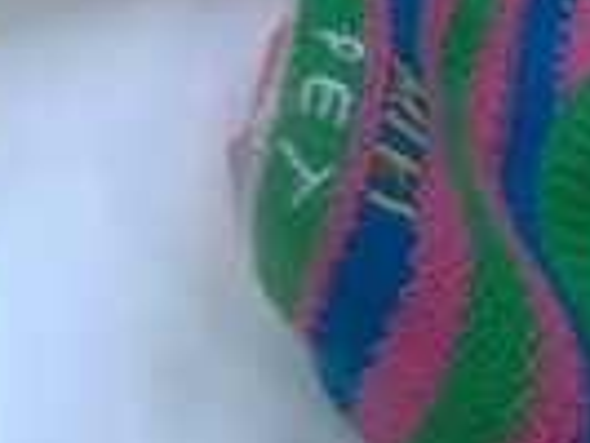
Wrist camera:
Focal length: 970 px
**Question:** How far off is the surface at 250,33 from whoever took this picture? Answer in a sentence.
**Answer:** It's roughly 27.7 cm from the lens.

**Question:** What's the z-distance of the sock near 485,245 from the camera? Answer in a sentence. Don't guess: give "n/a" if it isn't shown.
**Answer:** The sock near 485,245 sits about 19.6 cm away.

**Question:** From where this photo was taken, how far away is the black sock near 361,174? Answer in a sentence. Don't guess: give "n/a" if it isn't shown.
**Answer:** n/a

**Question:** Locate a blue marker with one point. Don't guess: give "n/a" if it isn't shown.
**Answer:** n/a

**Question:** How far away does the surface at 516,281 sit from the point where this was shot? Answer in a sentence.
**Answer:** That's 19.7 cm.

